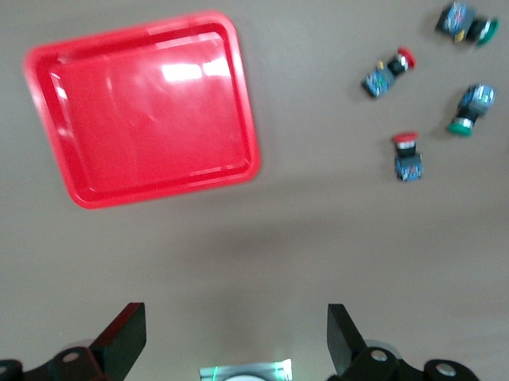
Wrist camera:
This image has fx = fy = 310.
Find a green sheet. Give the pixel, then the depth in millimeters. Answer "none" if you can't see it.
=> none
